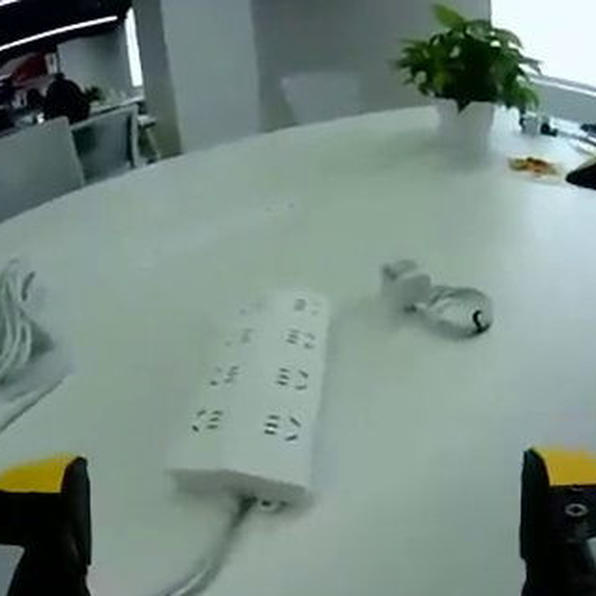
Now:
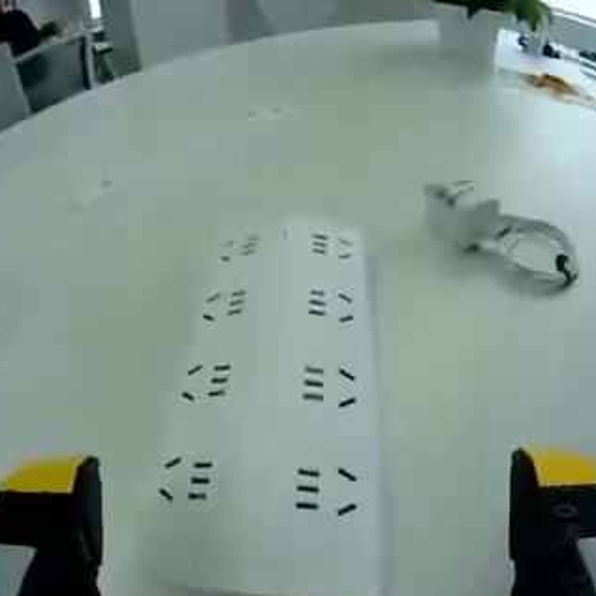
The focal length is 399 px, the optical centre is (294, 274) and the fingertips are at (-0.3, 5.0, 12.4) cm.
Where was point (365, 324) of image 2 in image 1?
[321, 360]
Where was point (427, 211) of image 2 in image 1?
[382, 283]
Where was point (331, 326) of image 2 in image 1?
[296, 359]
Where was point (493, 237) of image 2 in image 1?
[427, 301]
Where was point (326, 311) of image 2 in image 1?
[296, 345]
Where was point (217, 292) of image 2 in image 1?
[229, 341]
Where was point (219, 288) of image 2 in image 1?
[230, 339]
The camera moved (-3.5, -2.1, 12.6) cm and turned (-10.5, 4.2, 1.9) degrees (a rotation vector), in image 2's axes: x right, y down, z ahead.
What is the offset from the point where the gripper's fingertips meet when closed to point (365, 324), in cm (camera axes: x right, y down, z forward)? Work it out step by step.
Same point in image 1: (321, 360)
Lens distortion: small
Corrected for the turn = (321, 360) rotated by (10.5, -4.2, -1.9) degrees = (293, 285)
Shift in x = 293 - 365 = -72 px
Pixels from centre = 293 - 294 = -1 px
Depth = (focal length × move right - pixels from centre × move ahead) / shift = (399 × (-3.5) - (-1) × 12.6) / (-72) = (-1396.5 - (-12.6)) / (-72) = -1383.9 / (-72) = 19.2 cm
Right of the camera = (x - centre x) × depth / focal length = (365 - 294) × 19.2 / 399 = 3.4 cm
Down from the camera = (y - centre y) × depth / focal length = (324 - 274) × 19.2 / 399 = 2.4 cm
Offset = (right, down, depth) - fingertips = (3.4, 2.4, 19.2) - (-0.3, 5.0, 12.4) = (3.7, -2.6, 6.8) cm
Would closing now pinch that exact spot? no
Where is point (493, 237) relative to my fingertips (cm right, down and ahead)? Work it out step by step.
Same point in image 1: (427, 301)
Lens distortion: too large to triangulate
Estimated depth ≈ 24.6 cm
Right of the camera ≈ 13.5 cm
Down from the camera ≈ -2.5 cm
Offset = (right, down, depth) - fingertips = (13.5, -2.5, 24.6) - (-0.3, 5.0, 12.4) = (13.8, -7.5, 12.2) cm
Would closing now pinch that exact spot? no
